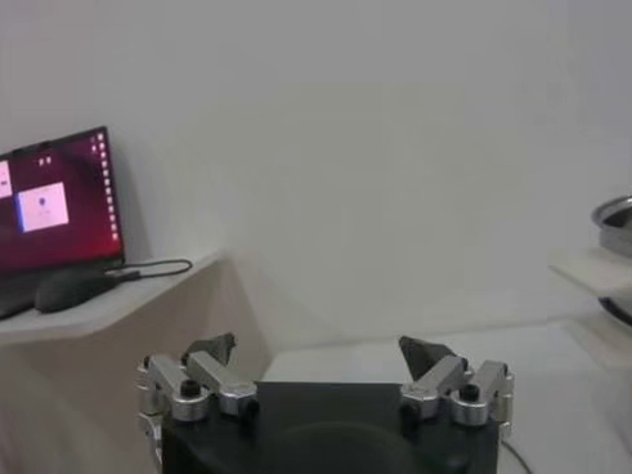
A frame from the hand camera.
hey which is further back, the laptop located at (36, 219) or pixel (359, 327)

laptop located at (36, 219)

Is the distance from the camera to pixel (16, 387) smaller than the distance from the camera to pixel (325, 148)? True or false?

false

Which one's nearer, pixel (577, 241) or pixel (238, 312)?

pixel (577, 241)

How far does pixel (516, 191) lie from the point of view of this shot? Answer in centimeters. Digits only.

65.4

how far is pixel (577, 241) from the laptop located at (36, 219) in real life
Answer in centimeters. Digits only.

99.8

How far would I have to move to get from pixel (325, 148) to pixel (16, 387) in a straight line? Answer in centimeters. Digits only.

90.4

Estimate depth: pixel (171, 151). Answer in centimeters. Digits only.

79.5

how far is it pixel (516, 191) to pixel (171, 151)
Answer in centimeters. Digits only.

60.1

